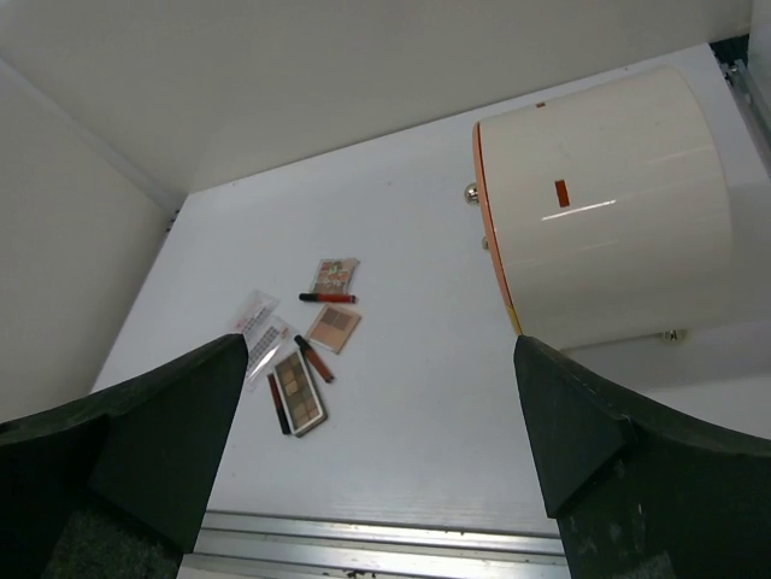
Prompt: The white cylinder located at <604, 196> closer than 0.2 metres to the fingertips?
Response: No.

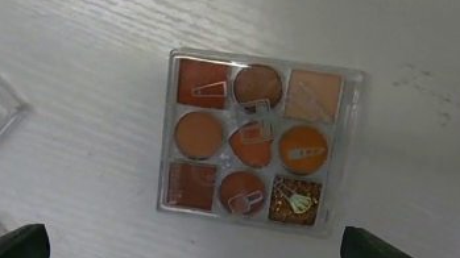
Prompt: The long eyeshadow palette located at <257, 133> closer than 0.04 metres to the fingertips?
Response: No.

